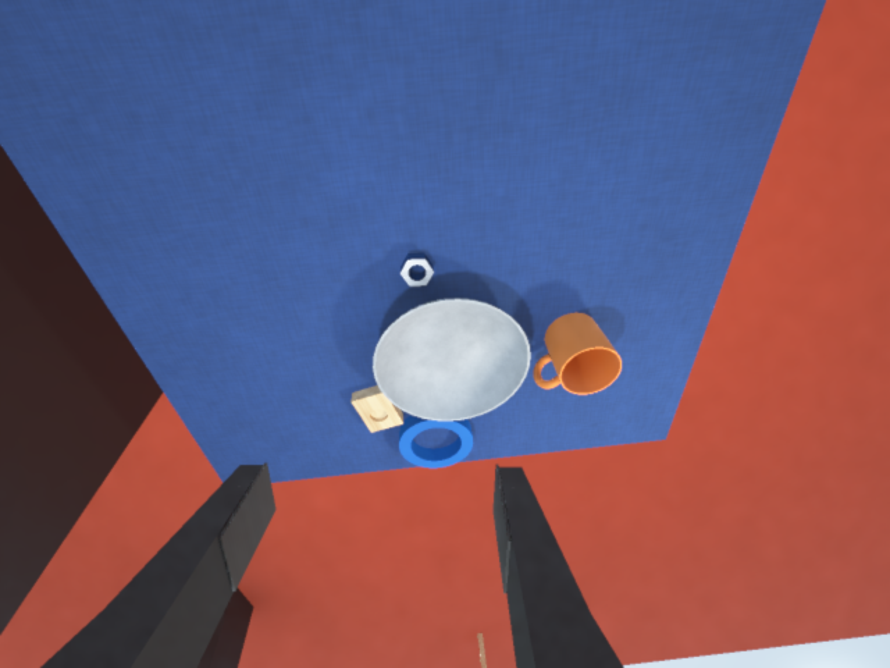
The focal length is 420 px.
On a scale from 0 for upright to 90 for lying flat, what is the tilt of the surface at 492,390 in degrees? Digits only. 36
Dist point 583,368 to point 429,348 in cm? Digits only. 20.2
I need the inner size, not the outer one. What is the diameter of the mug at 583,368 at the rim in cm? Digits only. 6.9
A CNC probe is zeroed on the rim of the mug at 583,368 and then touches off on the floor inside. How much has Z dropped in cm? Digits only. 7.1
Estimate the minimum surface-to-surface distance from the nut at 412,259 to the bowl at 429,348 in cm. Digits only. 1.9
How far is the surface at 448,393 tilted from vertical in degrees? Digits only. 48
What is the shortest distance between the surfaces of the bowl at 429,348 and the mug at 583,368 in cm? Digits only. 1.5
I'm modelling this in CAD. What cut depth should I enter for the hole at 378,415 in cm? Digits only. 0.6
